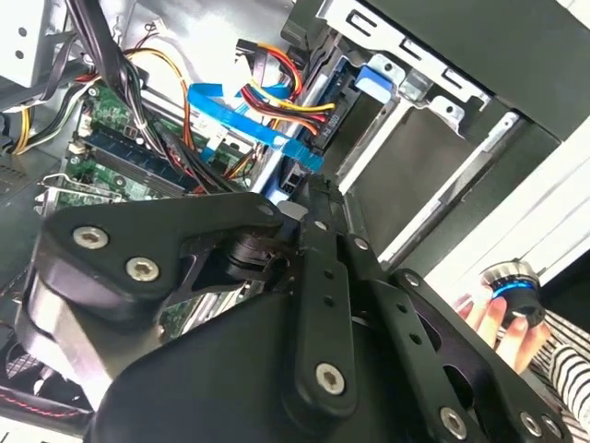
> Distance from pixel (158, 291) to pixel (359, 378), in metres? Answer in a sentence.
My estimate is 0.044 metres.
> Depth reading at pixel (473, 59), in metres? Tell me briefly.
Around 0.144 metres.
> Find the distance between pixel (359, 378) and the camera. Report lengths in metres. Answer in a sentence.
I'd estimate 0.075 metres.
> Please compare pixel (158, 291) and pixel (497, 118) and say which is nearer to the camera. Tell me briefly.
Pixel (158, 291), it seems.
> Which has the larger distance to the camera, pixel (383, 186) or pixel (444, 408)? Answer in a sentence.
That's pixel (383, 186).
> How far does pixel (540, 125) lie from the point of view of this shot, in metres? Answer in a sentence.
The depth is 0.157 metres.
